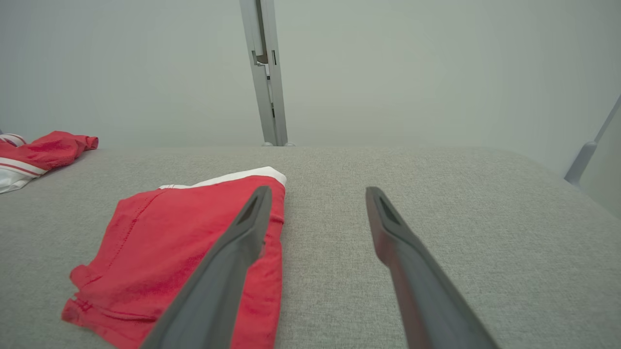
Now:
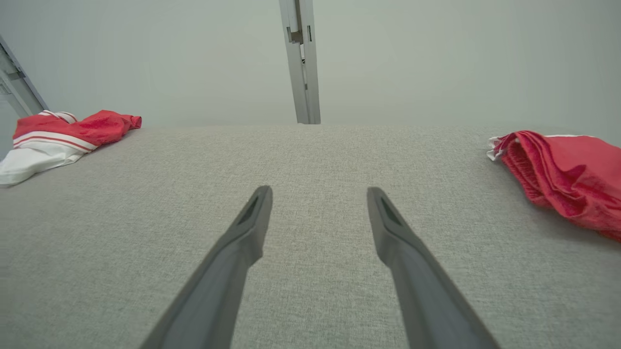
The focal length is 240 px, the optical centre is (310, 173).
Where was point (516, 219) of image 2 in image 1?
[451, 241]
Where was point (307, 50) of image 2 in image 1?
[272, 71]
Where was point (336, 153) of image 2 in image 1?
[293, 178]
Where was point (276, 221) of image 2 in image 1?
hidden
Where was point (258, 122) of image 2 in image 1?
[224, 141]
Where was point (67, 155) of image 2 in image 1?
[12, 180]
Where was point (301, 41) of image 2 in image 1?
[266, 63]
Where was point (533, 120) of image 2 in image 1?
[481, 140]
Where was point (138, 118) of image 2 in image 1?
[95, 139]
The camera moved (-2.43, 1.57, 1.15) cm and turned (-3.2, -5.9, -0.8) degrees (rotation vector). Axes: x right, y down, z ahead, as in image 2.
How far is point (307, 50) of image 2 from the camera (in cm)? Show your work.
Same point in image 1: (272, 71)
Lens distortion: small
With the camera's turn undone = (272, 71) rotated by (3.2, 5.9, 0.8) degrees = (298, 56)
Parallax in x = 298 - 307 = -9 px, too small to triangulate
Depth by eye ~ 63.1 cm
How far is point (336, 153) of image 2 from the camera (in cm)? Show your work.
Same point in image 1: (293, 178)
Lens distortion: small
With the camera's turn undone = (293, 178) rotated by (3.2, 5.9, 0.8) degrees = (318, 165)
Parallax in x = 318 - 336 = -18 px
Pixels from centre = 318 - 310 = 8 px
Depth = (focal length * move right - pixels from centre * move ahead) / parallax = (240 * (-2.43) - 8 * 1.15) / (-18) = (-583.2 - 9.2) / (-18) = -592.4 / (-18) = 32.9 cm
